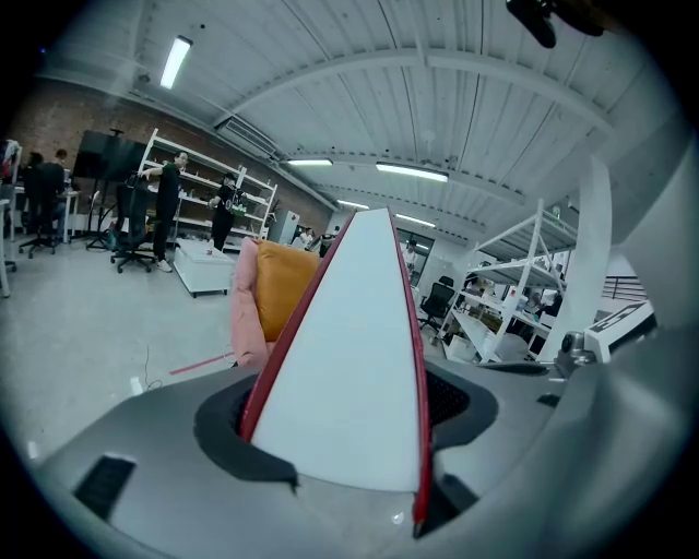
Please give distance of the spot at pixel (275, 292) from the spot at pixel (492, 214).
a. 6.73m
b. 4.39m
Answer:
b
Estimate how far the spot at pixel (318, 211) lies from the spot at pixel (406, 159) in the physical scene.
a. 6.22m
b. 4.15m
Answer:
b
How far is the spot at pixel (452, 166) to the spot at pixel (399, 176)?
a. 0.39m
b. 1.28m
c. 0.86m
d. 0.58m
Answer:
b
